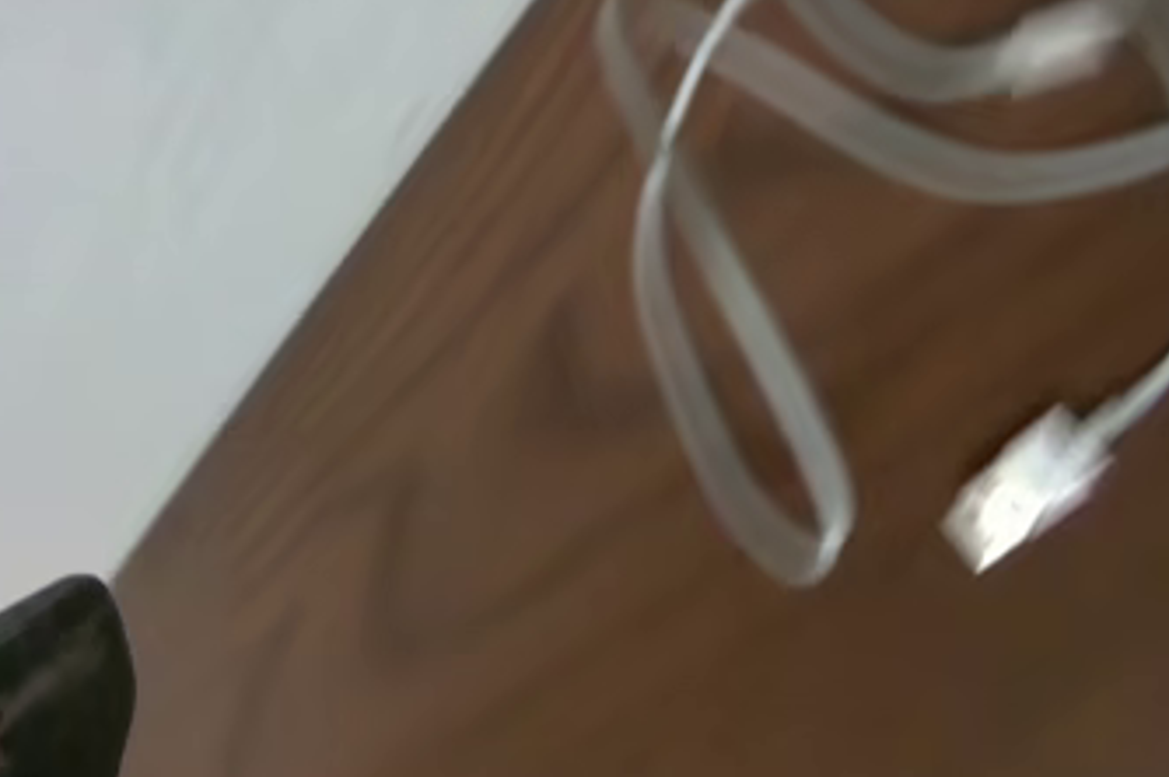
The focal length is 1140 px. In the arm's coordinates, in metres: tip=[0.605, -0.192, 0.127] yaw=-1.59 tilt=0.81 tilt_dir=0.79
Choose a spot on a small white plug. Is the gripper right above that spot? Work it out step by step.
Small white plug: pixel (1030, 488)
Going straight down, the gripper lands at: (1116, 531)
Gap right in the image ~ -0.015 m
Gap up in the image ~ 0.007 m
Image right, in the arm's axes = (cos(yaw), sin(yaw)) = (cos(-1.59), sin(-1.59)) = (-0.019, -1.000)
Image up, in the arm's axes = (-sin(yaw), cos(yaw)) = (1.000, -0.019)
Move = gap right * image right + gap up * image up = -0.015 * (-0.019, -1.000) + 0.007 * (1.000, -0.019) = (0.007, 0.015) m
Target = tip + move = (0.605, -0.192) + (0.007, 0.015) = (0.612, -0.177) m
Length of the move = sqrt(0.007**2 + 0.015**2) = 0.017 m
Lined up (within 0.02 m)? 0.017 < 0.02, so yes
